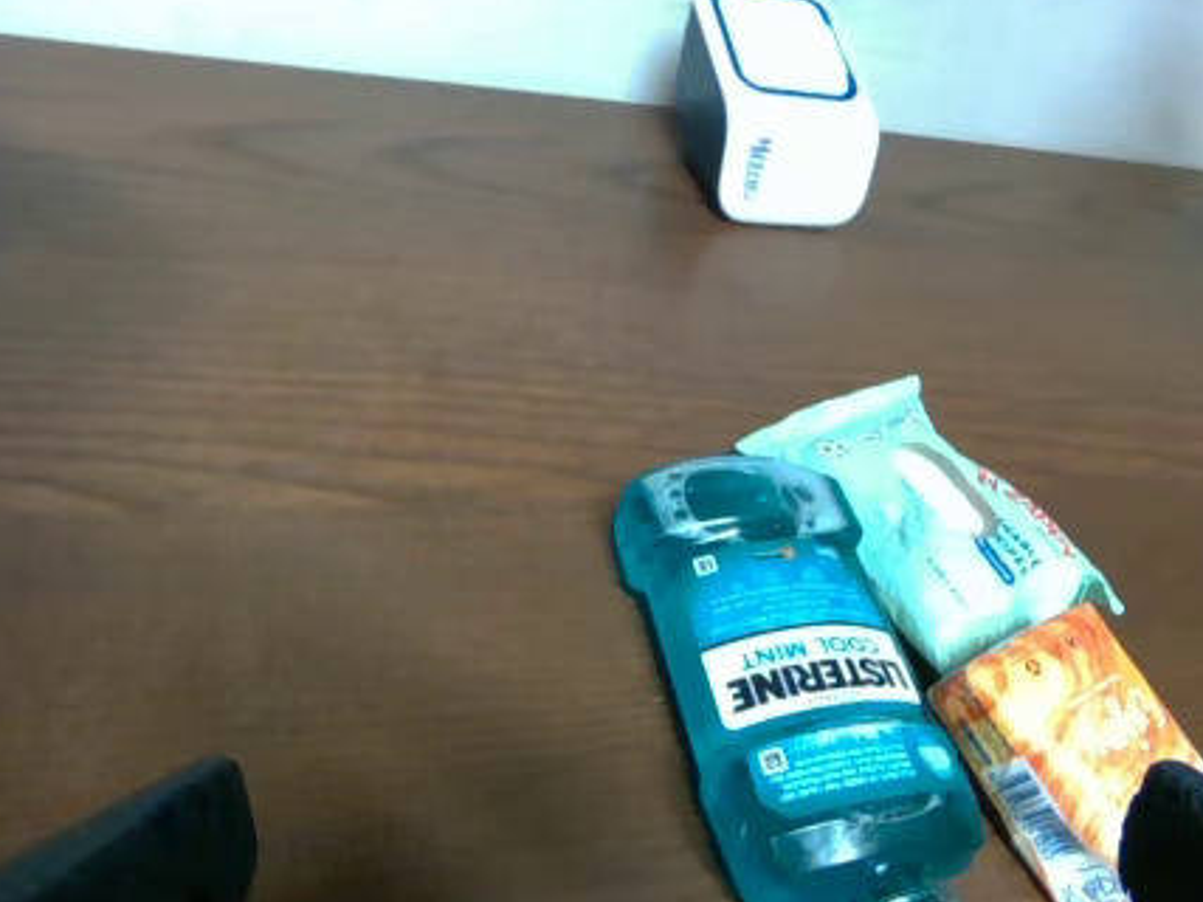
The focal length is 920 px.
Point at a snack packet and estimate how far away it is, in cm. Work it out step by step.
Position in the image: (1060, 725)
Edges: (1006, 826), (1166, 711)
Size in the image = √((1166 - 1006)² + (826 - 711)²) = 197 px
Real size ≈ 5.2 cm
Depth = focal length · real size / size in the image = 920 · 5.2 / 197 = 24.3 cm
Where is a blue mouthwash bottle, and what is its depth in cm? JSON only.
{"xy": [829, 776], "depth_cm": 21.3}
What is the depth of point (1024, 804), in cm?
23.9
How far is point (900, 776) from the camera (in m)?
0.215
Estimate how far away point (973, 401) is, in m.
0.413
